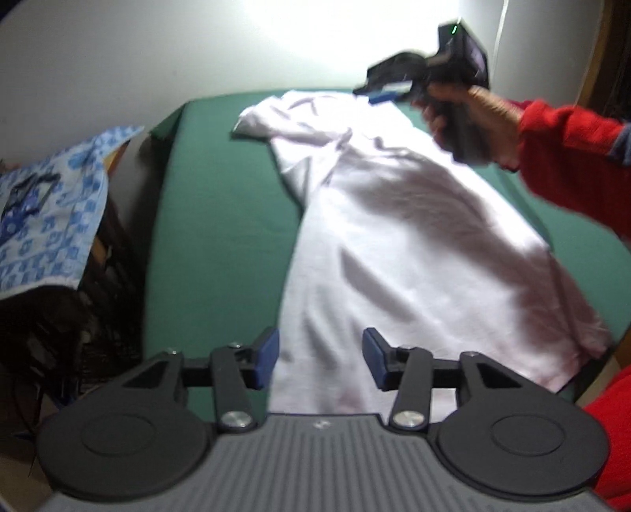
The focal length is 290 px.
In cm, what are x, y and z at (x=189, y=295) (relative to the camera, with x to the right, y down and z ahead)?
(-11.7, 2.9, 23.7)

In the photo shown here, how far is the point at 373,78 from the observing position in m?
0.30

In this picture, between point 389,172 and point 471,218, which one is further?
point 389,172

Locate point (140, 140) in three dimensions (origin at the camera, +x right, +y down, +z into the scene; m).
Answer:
(-0.468, -0.310, 0.599)

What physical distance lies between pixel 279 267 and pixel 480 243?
0.743 ft

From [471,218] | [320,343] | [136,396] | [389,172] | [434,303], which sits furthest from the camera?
[389,172]

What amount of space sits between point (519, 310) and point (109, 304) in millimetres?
676

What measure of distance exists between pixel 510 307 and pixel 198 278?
11.76 inches

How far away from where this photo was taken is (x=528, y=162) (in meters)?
0.22

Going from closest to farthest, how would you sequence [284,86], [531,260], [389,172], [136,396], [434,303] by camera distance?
[136,396] < [434,303] < [531,260] < [389,172] < [284,86]

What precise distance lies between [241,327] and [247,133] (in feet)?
1.14

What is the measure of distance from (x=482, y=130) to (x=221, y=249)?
0.952 ft

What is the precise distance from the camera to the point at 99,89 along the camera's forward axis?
449 mm

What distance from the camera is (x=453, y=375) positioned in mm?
90

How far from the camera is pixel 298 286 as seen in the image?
247 millimetres

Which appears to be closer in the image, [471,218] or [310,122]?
[471,218]

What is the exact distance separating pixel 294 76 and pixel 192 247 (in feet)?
1.88

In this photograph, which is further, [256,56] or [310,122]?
[256,56]

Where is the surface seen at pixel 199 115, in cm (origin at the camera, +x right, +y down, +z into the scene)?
(-25.0, -29.4, 50.2)

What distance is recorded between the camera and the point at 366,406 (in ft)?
0.59

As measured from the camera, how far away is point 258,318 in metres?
0.23

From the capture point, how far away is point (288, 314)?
228mm

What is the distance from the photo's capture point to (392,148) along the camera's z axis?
0.42 meters
